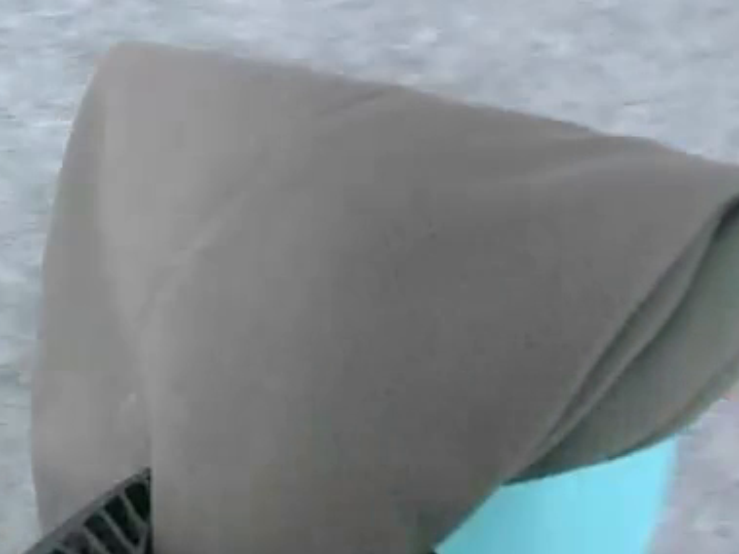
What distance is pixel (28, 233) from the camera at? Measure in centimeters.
28.4 cm

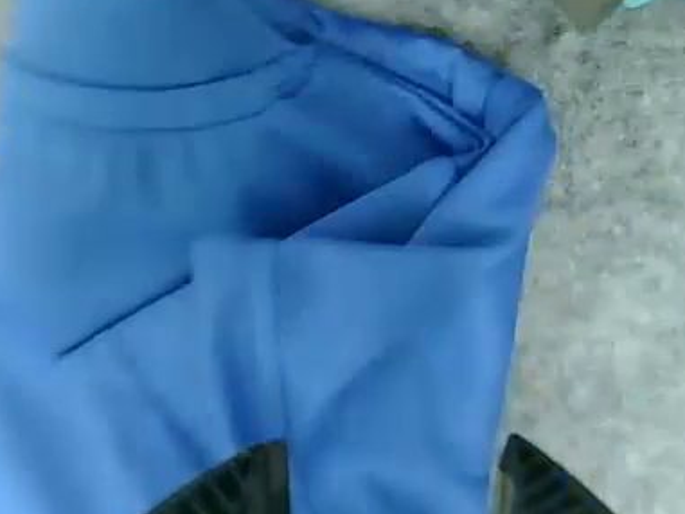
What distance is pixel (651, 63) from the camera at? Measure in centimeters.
17.5 cm

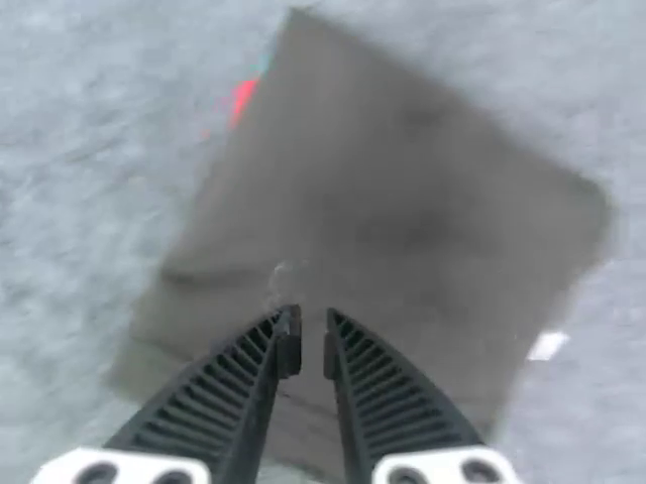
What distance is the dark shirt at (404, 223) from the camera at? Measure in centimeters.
25.2 cm

